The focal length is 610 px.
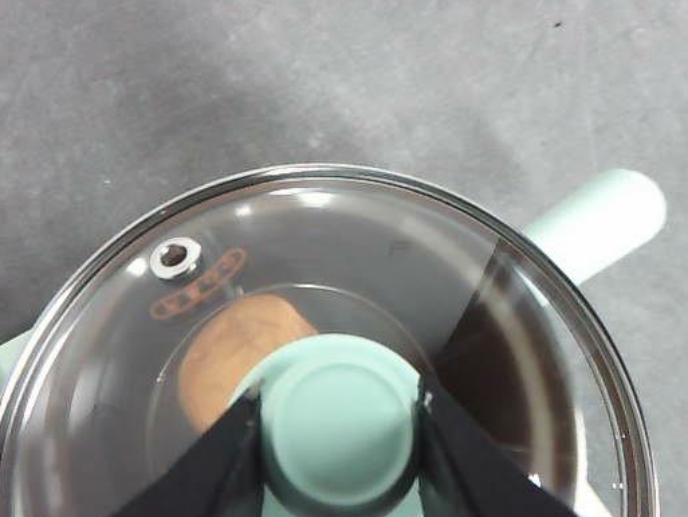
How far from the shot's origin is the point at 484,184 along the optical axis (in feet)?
1.18

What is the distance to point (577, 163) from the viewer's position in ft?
1.22

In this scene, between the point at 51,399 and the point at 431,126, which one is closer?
the point at 51,399

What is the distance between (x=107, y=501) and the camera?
0.489ft

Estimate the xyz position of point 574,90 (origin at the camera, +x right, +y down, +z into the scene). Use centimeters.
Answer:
(14.5, -10.6, 38.6)

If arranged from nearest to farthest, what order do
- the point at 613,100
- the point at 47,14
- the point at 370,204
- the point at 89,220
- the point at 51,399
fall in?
1. the point at 51,399
2. the point at 370,204
3. the point at 89,220
4. the point at 47,14
5. the point at 613,100

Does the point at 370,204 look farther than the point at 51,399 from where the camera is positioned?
Yes

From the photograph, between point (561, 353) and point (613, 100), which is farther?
point (613, 100)

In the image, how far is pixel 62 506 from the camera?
0.14 meters

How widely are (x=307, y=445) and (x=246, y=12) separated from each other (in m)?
0.33

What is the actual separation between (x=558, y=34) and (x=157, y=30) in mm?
252

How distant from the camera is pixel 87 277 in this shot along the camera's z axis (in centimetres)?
15.3

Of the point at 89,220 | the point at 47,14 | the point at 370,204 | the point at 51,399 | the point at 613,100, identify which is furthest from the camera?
the point at 613,100

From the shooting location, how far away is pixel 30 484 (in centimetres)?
14.0

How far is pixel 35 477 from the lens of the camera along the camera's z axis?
0.14 m

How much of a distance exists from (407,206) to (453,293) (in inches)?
1.10

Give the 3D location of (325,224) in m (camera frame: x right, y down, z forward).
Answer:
(-0.005, -0.009, 0.170)

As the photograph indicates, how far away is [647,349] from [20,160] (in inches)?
14.07

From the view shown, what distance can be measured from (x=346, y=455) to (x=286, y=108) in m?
0.28

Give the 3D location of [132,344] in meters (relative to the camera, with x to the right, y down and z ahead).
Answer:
(-0.055, 0.022, 0.157)

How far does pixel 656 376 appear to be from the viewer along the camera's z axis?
0.34 m

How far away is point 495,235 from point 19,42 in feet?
1.02

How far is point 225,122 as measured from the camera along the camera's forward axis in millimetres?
348
